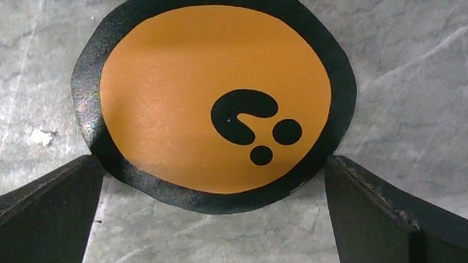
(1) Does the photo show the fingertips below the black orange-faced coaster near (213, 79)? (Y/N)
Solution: Y
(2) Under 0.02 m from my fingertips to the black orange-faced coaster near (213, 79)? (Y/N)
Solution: N
